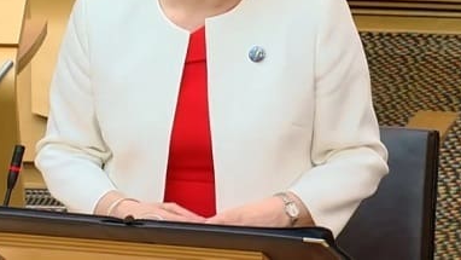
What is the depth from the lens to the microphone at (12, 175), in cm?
553.5
